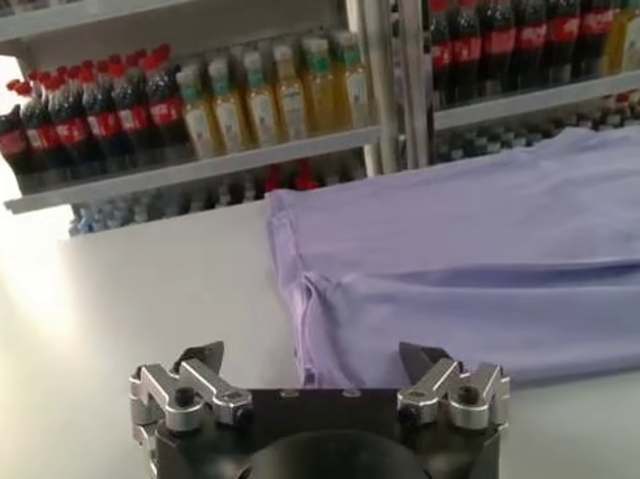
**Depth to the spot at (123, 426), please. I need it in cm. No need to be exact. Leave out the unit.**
22

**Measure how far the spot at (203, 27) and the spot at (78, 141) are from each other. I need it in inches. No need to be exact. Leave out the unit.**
19

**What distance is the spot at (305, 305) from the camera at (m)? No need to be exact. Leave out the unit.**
0.29

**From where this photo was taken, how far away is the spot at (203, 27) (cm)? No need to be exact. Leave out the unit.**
117

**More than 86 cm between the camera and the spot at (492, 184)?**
no

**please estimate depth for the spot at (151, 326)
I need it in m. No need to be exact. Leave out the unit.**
0.30

